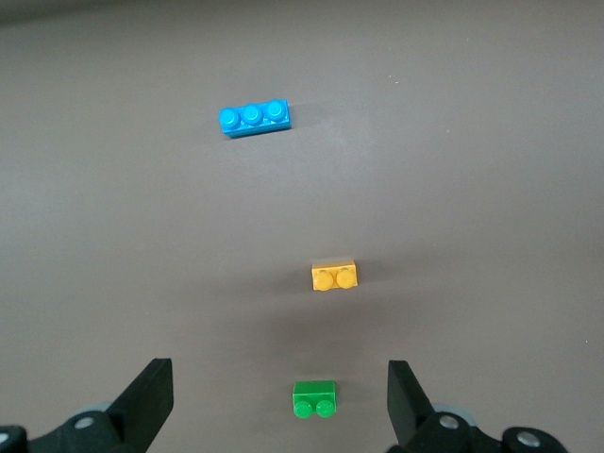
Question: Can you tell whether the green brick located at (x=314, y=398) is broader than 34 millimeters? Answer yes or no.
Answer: Yes.

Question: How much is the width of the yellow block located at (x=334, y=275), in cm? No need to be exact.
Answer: 4 centimeters.

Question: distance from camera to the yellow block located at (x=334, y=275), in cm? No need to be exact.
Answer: 52 centimeters.

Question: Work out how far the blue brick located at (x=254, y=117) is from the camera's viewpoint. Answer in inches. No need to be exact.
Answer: 19 inches.

